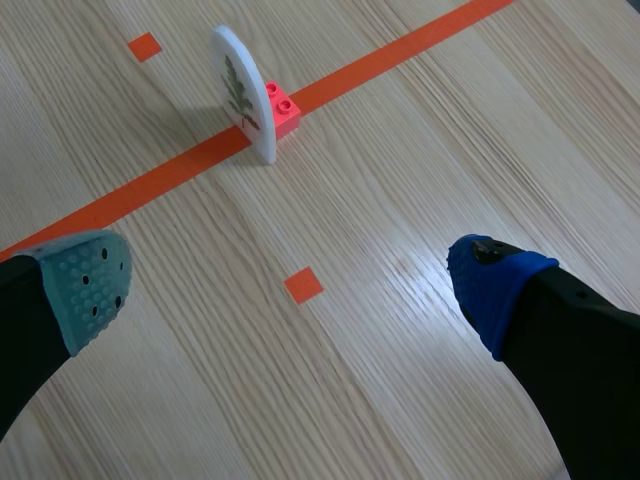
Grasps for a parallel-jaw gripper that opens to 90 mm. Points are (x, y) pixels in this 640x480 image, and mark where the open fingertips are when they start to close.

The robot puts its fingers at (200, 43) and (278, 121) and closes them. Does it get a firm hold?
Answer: Yes

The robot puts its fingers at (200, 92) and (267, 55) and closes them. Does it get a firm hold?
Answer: Yes

